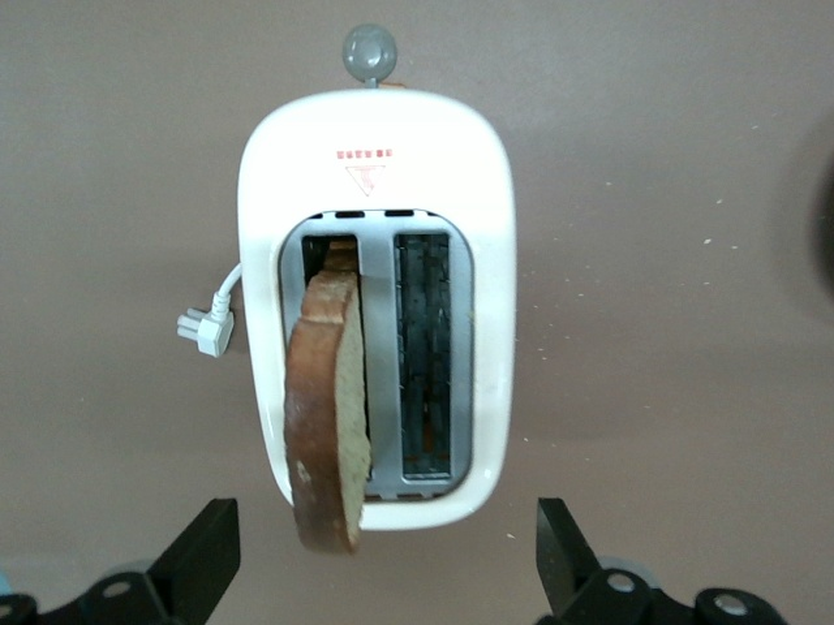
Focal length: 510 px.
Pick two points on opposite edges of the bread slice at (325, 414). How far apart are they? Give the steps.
True span ≈ 10.8 cm
Opposite edges: (316, 276), (334, 551)
Span in the image = √((334 − 316)² + (551 − 276)²) = 276 px
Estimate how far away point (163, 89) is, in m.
0.35
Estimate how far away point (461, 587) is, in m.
0.48
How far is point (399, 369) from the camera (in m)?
0.25
